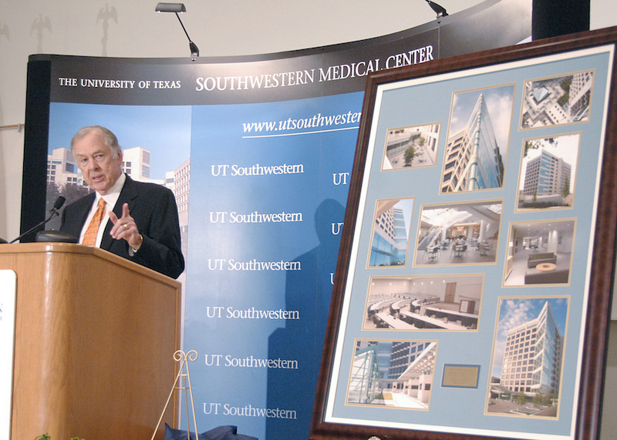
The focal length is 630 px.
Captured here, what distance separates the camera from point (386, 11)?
4090 millimetres

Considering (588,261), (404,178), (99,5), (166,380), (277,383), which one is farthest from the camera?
(99,5)

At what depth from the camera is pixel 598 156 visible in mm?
1309

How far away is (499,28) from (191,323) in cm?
239

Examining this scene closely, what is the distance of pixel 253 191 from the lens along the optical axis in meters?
3.85

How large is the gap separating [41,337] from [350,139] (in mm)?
2357

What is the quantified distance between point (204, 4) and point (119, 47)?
2.42 feet

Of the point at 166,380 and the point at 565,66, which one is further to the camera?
the point at 166,380

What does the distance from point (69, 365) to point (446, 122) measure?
3.81 ft

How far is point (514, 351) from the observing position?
127 centimetres

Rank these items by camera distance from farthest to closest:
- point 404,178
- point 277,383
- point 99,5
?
point 99,5 → point 277,383 → point 404,178

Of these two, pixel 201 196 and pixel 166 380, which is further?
pixel 201 196

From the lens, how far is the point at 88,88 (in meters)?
4.11

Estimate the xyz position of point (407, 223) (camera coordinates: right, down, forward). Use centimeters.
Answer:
(24, 1, 151)

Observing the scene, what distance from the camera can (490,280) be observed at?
1.35 meters

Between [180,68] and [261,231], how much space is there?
1209mm

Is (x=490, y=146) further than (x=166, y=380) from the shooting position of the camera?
No

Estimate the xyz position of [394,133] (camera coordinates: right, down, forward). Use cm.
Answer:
(22, -22, 161)

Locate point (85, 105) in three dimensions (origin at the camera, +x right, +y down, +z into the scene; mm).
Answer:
(-1446, -747, 4090)

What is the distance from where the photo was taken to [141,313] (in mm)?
2105

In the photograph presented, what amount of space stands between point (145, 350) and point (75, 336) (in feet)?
1.45

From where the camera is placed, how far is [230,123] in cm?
394

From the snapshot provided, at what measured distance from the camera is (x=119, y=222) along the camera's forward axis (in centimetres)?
283
